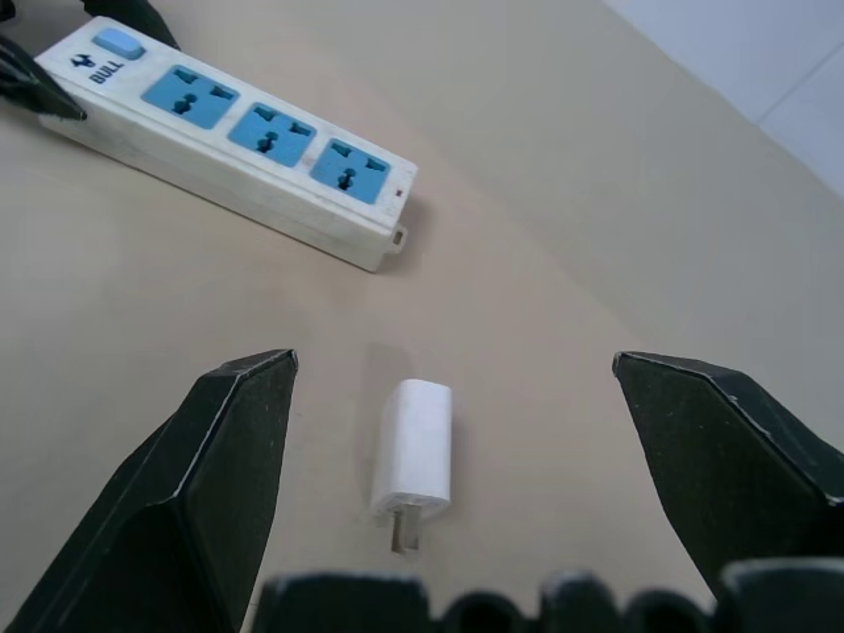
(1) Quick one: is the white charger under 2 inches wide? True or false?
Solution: True.
